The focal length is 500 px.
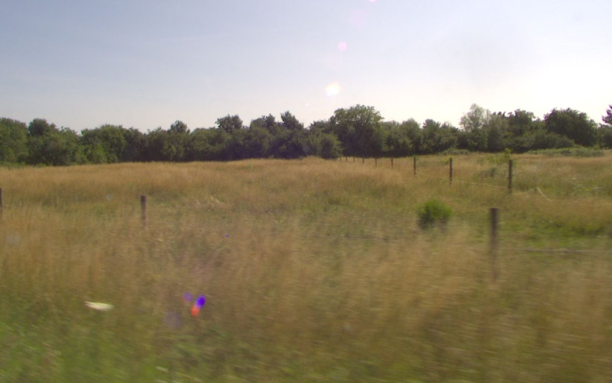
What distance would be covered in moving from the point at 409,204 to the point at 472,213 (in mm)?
4234

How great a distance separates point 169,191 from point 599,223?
19135mm

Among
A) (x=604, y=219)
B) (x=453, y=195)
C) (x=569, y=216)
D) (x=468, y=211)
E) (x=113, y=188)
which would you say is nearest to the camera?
(x=604, y=219)

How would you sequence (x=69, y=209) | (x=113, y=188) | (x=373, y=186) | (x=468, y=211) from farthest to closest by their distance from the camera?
(x=113, y=188)
(x=373, y=186)
(x=69, y=209)
(x=468, y=211)

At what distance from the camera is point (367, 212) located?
63.9 ft

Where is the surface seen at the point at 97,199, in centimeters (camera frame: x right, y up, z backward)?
(-1067, -41, -2451)

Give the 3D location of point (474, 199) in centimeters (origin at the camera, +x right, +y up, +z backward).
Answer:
(710, -29, -2176)

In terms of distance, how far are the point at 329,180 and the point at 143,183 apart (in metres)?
11.9

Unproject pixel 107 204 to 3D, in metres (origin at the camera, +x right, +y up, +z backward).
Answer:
(-8.74, -0.58, -21.18)

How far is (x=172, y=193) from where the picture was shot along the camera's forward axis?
2561 centimetres

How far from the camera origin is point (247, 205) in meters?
20.5

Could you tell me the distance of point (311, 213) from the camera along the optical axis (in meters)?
19.2

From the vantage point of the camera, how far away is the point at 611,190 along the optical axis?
2314 cm

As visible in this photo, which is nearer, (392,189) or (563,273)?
(563,273)

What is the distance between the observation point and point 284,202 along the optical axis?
20.2 metres

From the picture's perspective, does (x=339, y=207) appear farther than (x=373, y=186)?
No

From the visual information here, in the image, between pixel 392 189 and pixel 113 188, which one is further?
pixel 113 188

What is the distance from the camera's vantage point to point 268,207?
20546 millimetres

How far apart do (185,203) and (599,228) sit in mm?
16605

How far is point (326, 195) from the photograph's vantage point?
82.5ft

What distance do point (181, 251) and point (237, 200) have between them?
39.1ft

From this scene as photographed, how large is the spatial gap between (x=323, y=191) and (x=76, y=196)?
42.5 feet

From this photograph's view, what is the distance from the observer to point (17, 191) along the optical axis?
27.6 metres
